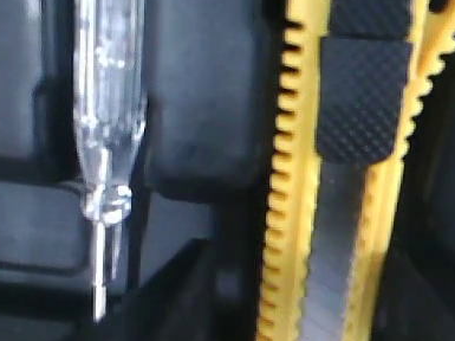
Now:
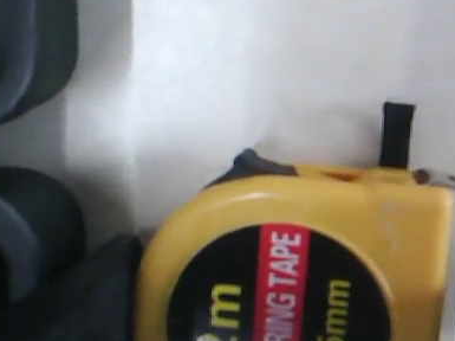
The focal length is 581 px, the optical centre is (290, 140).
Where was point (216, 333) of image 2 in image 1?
out of view
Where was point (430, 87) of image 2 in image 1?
out of view
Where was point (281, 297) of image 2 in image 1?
out of view
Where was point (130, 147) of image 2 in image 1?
out of view
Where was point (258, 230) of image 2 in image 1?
out of view
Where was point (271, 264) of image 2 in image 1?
out of view
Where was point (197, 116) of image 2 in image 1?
out of view
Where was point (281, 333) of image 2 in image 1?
out of view
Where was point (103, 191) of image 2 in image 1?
out of view
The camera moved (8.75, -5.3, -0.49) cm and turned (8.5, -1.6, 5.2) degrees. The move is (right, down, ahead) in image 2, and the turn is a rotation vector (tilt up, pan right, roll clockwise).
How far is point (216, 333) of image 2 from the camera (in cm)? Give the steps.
In image 1: out of view, so can't triangulate
Depth by eye ≈ 10.6 cm
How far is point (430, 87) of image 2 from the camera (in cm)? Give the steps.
In image 1: out of view, so can't triangulate
Depth by eye ≈ 12.1 cm
